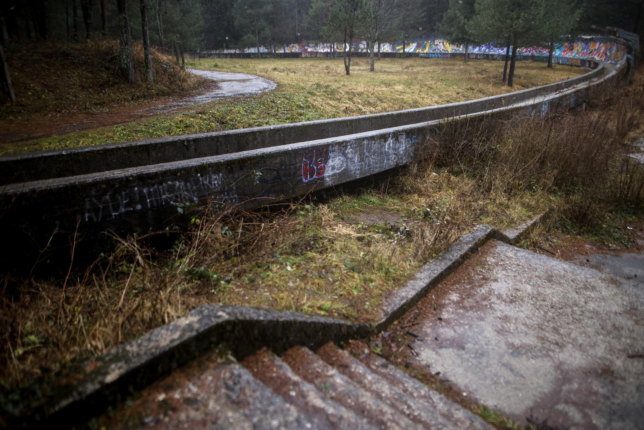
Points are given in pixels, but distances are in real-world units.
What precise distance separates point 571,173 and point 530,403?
6.38m

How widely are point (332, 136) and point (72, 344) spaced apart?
7.15m

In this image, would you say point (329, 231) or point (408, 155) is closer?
point (329, 231)

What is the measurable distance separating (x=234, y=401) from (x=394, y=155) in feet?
20.5

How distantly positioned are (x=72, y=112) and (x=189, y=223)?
7.63 m

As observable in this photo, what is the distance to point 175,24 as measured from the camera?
2466 cm

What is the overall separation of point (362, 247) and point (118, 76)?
1167cm

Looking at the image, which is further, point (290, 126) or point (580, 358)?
point (290, 126)

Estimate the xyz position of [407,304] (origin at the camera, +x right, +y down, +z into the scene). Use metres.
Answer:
(0.81, 0.84, 3.45)

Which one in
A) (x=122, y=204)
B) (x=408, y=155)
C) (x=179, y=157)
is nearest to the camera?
(x=122, y=204)

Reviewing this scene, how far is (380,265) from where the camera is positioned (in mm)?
3885

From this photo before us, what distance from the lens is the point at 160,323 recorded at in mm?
2475

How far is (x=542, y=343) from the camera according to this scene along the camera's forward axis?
3221 millimetres

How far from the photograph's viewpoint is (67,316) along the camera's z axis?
2.93 meters

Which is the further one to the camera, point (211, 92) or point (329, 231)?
point (211, 92)

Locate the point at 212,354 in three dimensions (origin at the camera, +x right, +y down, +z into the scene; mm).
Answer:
(-634, 810, 2119)

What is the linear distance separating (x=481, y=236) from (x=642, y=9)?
123 feet

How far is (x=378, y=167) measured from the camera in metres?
7.11

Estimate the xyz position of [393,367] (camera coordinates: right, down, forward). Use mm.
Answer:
(555, 1172, 2818)

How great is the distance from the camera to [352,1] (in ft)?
77.5

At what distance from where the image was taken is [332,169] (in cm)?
628

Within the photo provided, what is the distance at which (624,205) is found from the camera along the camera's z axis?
7.04 metres

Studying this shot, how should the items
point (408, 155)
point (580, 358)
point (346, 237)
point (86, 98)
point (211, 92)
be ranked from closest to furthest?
point (580, 358)
point (346, 237)
point (408, 155)
point (86, 98)
point (211, 92)
